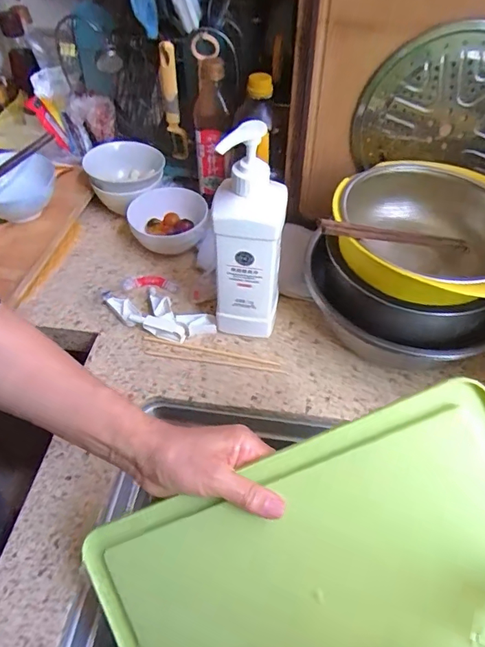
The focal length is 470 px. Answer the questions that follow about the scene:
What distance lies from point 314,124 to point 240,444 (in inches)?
19.42

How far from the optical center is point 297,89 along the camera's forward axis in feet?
2.16

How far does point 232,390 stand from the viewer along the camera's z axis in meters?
0.60

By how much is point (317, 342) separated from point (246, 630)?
1.216 feet

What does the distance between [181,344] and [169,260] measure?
0.19m

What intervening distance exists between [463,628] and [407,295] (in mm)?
337

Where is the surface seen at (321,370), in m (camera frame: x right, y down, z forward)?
(0.105, 0.063, 0.624)

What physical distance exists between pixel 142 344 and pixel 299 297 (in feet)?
0.79

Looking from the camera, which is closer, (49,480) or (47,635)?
(47,635)

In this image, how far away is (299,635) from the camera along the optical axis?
1.174ft

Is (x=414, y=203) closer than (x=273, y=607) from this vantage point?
No

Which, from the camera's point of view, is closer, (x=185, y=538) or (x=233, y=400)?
(x=185, y=538)

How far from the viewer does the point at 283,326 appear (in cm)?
67.7

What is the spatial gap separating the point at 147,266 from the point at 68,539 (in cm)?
42.2

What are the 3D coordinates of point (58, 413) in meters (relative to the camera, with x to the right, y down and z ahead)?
(-0.148, 0.073, 0.374)

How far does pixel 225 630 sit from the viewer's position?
1.226ft

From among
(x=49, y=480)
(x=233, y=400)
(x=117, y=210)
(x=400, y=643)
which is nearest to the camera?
(x=400, y=643)

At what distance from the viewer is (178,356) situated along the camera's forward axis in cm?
63.5

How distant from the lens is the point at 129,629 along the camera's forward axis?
0.39m

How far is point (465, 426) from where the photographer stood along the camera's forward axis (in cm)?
34.3

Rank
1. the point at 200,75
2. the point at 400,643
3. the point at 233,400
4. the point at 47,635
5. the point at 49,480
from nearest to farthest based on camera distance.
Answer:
1. the point at 400,643
2. the point at 47,635
3. the point at 49,480
4. the point at 233,400
5. the point at 200,75

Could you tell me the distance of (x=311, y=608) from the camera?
35.7cm

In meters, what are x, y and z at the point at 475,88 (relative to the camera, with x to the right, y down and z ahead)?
(0.302, -0.305, 0.604)
